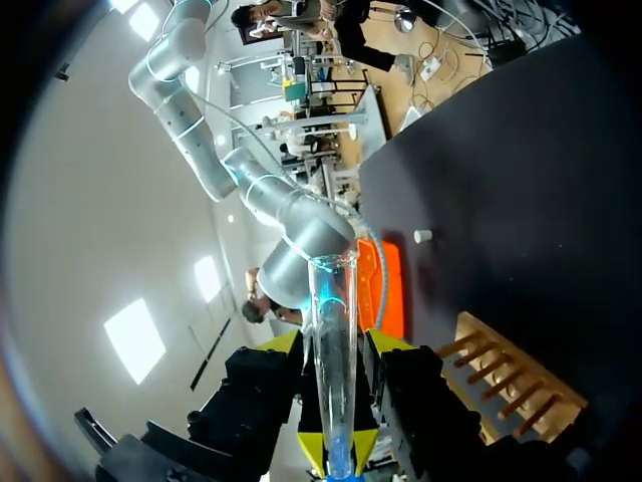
The surface at (x=193, y=227) to the surface at (x=468, y=119), how far? Reply in plain English.
Just about 3.35 meters.
Tell me the depth offset from the surface at (x=398, y=314) to the surface at (x=253, y=329). Reply in plain English.
The gap is 3.64 meters.
Where along the depth axis is the surface at (x=170, y=357), counting from the camera? Reply in plain English.
It's 1.51 meters away.
Given the surface at (x=304, y=167) and the surface at (x=193, y=227), return the one closer to the camera. Reply in plain English.
I'd say the surface at (x=193, y=227).
Tell me the distance between the surface at (x=176, y=262) and the surface at (x=253, y=329). Reply in plain English.
About 2.57 meters.
Would you say the surface at (x=176, y=262) sits under 1 meter away from the camera? Reply YES or NO.
NO
I'd like the distance from the camera to the surface at (x=468, y=119). Reply in plain English.
Approximately 0.18 meters.
